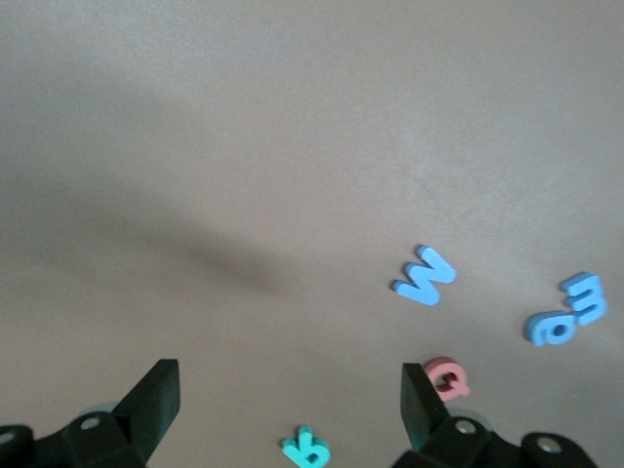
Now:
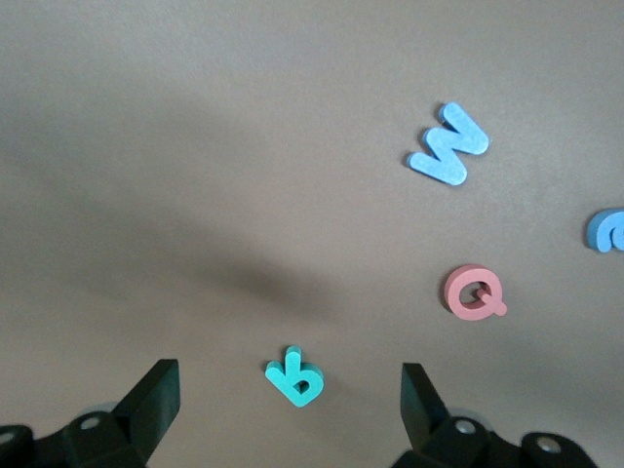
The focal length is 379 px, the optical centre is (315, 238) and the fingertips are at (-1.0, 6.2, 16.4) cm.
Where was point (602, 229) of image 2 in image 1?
[537, 330]
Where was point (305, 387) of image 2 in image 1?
[315, 458]
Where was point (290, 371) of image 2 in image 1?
[303, 448]
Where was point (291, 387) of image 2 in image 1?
[303, 459]
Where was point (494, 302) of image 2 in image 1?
[461, 386]
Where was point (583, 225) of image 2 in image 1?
[524, 325]
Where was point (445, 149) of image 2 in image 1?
[423, 280]
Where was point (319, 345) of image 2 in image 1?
[324, 422]
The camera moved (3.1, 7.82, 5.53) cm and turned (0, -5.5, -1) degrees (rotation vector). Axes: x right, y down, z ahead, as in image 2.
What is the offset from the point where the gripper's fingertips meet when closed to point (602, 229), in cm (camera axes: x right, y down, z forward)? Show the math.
Match in image 1: (537, 330)
Lens distortion: small
With the camera's turn undone = (537, 330) rotated by (0, 5.5, 1) degrees = (587, 340)
Disparity in y = 340 - 229 = 111 px
Pixels from centre = 340 - 238 = 102 px
Depth = (focal length * move down - pixels from centre * move ahead) / disparity = (379 * 7.82 - 102 * 5.53) / 111 = (2963.78 - 564.06) / 111 = 2399.72 / 111 = 21.6 cm
Right of the camera ≈ 16.6 cm
Down from the camera ≈ -0.5 cm
Offset = (right, down, depth) - fingertips = (16.6, -0.5, 21.6) - (-1.0, 6.2, 16.4) = (17.6, -6.7, 5.2) cm
Between the fingers? no
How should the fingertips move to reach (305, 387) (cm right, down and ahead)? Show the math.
Match in image 1: (315, 458)
Lens distortion: small
With the camera's turn undone = (315, 458) rotated by (0, 5.5, 1) degrees = (348, 459)
Disparity in y = 459 - 387 = 72 px
Pixels from centre = 459 - 238 = 221 px
Depth = (focal length * move down - pixels from centre * move ahead) / disparity = (379 * 7.82 - 221 * 5.53) / 72 = (2963.78 - 1222.13) / 72 = 1741.65 / 72 = 24.2 cm
Right of the camera = (x - centre x) * depth / focal length = (305 - 315) * 24.2 / 379 = -0.6 cm
Down from the camera = (y - centre y) * depth / focal length = (387 - 238) * 24.2 / 379 = 9.5 cm
Offset = (right, down, depth) - fingertips = (-0.6, 9.5, 24.2) - (-1.0, 6.2, 16.4) = (0.4, 3.3, 7.8) cm
Between the fingers? no
